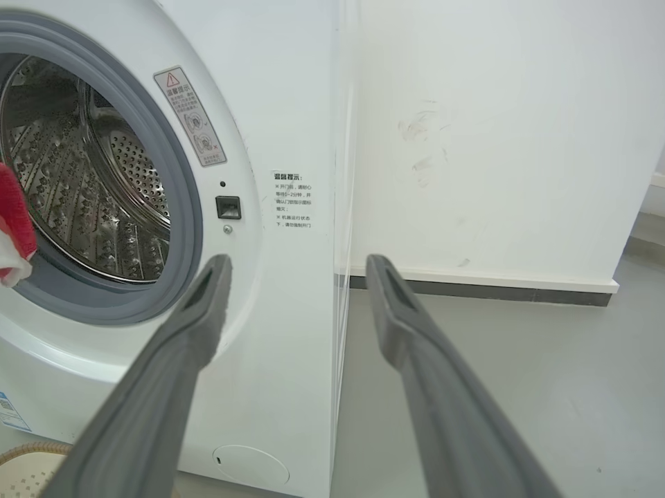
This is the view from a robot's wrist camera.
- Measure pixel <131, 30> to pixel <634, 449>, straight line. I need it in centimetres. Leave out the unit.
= 92.7
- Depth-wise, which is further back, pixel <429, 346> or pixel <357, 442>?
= pixel <357, 442>
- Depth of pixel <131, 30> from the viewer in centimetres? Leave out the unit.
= 24.3
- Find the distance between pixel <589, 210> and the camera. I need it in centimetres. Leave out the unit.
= 85.1
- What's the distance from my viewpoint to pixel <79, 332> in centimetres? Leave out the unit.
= 42.1
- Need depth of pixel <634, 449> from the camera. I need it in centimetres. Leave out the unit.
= 61.8
